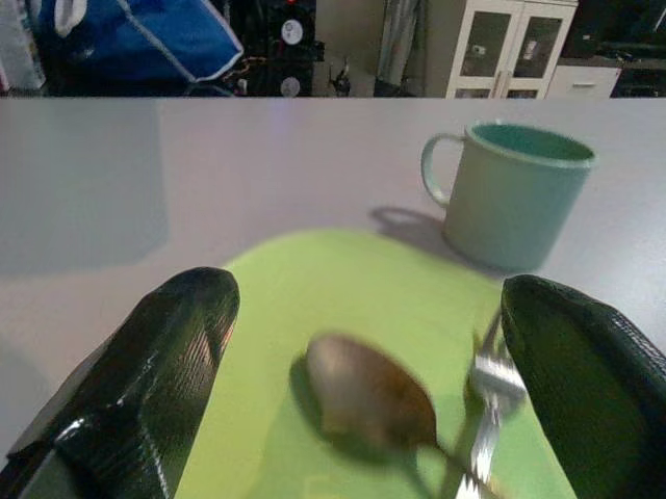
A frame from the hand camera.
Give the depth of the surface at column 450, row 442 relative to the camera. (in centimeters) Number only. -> 16.4
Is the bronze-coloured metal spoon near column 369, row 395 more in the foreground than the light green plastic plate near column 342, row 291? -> Yes
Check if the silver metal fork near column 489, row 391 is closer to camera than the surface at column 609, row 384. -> No
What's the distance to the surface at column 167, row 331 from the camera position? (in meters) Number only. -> 0.069
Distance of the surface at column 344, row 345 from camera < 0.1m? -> No
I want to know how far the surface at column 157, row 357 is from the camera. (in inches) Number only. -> 2.5
